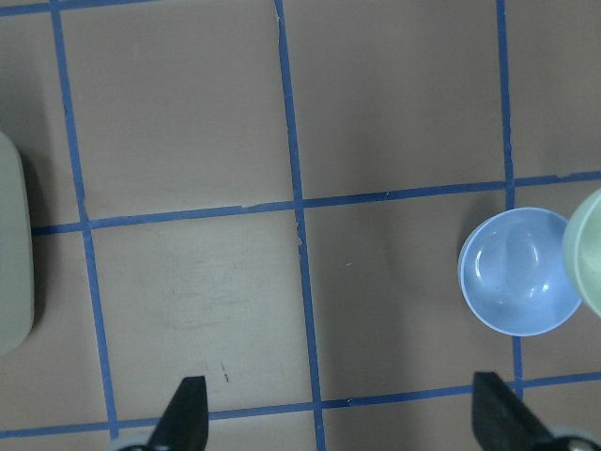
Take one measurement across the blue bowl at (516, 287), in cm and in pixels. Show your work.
True span ≈ 13.5 cm
Opposite edges: (506, 211), (527, 335)
Span in the image = √((527 − 506)² + (335 − 211)²) = 126 px
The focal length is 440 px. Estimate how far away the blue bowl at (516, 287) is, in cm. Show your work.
Distance from the camera = focal length × true span / span in the image = 440 × 13.5 / 126 = 47.1 cm
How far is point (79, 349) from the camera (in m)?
0.50
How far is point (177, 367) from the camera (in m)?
0.51
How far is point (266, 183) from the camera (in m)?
0.49
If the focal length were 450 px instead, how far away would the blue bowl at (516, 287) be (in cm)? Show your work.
Distance from the camera = focal length × true span / span in the image = 450 × 13.5 / 126 = 48.2 cm
